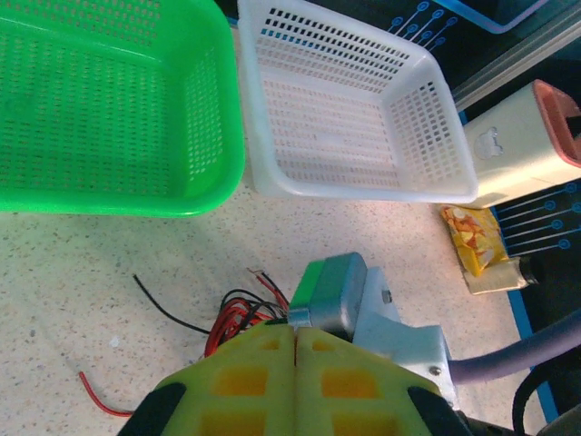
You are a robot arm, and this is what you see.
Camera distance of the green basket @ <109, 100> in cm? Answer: 38.0
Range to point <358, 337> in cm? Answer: 11.6
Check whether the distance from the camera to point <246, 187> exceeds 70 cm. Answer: No
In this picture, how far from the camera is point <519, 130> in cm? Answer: 49.0
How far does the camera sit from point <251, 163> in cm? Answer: 43.0
